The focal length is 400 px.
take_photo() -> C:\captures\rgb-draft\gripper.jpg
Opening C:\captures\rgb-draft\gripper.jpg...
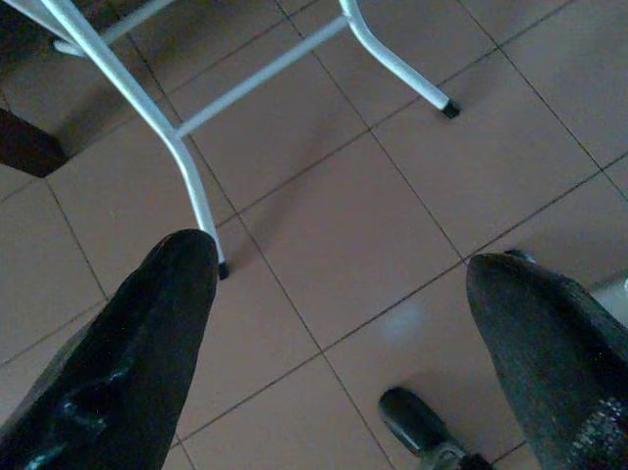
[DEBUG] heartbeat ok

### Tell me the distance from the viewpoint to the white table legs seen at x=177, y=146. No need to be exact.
Roughly 64cm.

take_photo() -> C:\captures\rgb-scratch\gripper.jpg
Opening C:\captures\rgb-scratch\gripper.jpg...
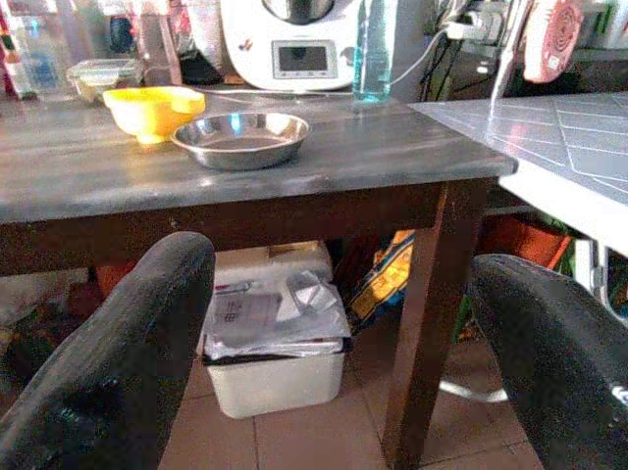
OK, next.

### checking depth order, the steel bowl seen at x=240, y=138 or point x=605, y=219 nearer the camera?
Point x=605, y=219.

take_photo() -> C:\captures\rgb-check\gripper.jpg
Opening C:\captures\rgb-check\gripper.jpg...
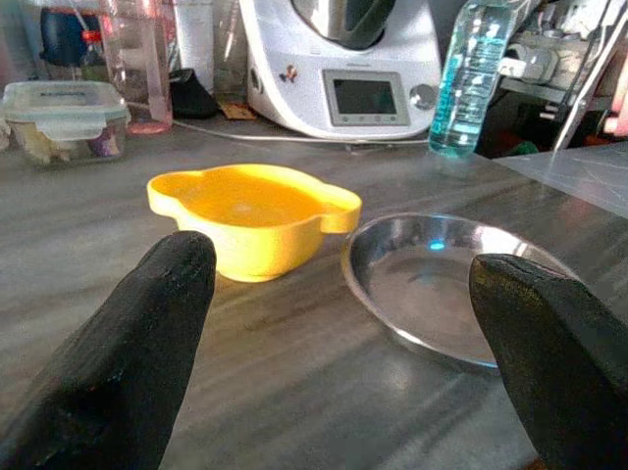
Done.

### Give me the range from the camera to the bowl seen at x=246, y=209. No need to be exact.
Roughly 31cm.

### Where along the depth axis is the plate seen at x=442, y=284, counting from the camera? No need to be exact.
Roughly 29cm.

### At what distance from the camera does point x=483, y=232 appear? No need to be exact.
Roughly 31cm.

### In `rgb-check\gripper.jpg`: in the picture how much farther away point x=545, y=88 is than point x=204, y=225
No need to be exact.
Roughly 48cm.

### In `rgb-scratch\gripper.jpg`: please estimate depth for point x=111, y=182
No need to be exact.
Roughly 42cm.

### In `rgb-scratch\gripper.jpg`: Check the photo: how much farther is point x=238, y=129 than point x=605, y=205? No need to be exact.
Roughly 15cm.

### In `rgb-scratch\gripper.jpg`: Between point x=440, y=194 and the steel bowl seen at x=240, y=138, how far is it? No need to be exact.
Roughly 27cm.

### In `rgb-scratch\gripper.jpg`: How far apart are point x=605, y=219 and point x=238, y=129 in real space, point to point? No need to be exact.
Roughly 42cm.

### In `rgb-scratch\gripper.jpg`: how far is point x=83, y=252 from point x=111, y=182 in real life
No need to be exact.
Roughly 8cm.

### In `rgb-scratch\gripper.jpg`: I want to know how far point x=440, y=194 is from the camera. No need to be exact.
Roughly 50cm.

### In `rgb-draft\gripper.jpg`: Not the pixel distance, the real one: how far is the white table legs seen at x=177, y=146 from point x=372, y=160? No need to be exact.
Roughly 35cm.

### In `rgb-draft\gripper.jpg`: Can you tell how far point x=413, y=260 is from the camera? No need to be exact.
Roughly 70cm.

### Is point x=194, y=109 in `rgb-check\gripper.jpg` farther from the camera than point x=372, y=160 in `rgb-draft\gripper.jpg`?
No.

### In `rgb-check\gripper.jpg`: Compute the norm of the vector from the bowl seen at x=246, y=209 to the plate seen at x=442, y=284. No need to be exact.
Roughly 16cm.

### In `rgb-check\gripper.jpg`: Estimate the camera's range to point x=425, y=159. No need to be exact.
Roughly 55cm.

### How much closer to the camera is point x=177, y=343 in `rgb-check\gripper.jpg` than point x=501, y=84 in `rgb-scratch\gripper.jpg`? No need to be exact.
71cm.

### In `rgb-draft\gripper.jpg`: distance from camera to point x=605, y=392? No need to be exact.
Roughly 6cm.

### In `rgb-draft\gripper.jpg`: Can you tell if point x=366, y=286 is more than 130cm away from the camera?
No.

